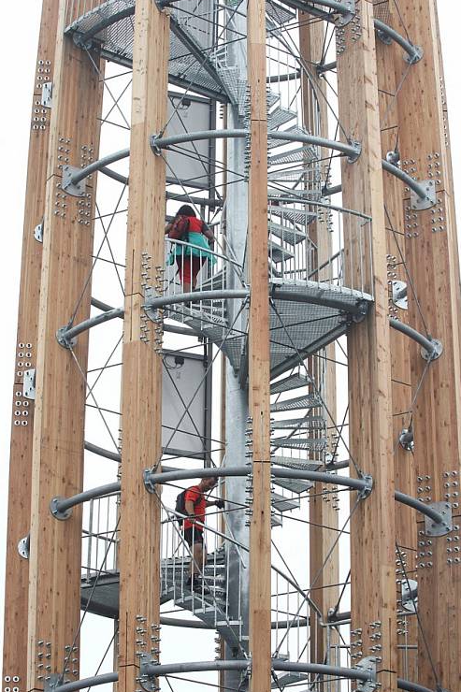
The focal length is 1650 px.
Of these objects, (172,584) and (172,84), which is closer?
(172,584)

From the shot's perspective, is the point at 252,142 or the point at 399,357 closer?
the point at 252,142

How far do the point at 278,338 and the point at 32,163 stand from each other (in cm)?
627

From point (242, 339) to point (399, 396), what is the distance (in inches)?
189

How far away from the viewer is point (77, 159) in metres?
26.2

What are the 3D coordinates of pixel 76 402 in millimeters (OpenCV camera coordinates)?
(-2368, 868, 25379)

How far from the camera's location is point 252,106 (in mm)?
22965

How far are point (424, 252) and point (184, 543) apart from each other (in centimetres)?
665

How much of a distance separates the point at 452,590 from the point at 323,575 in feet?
14.8

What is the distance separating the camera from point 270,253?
25.7m

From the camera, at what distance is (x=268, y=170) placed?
25653 millimetres

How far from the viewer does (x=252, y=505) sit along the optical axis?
21.3 meters

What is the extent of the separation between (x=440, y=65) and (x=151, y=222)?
7.27 meters

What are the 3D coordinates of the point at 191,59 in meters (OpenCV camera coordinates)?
(-0.66, -4.81, 27.73)

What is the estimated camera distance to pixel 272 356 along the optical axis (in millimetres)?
25453

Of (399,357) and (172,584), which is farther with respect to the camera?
(399,357)

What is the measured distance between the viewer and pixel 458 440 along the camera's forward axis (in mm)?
25685

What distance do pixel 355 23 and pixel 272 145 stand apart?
2231 mm

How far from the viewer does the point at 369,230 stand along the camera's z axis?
77.9ft

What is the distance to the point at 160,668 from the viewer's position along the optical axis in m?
21.8

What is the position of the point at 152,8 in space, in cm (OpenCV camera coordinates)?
(-114, -496, 2432)
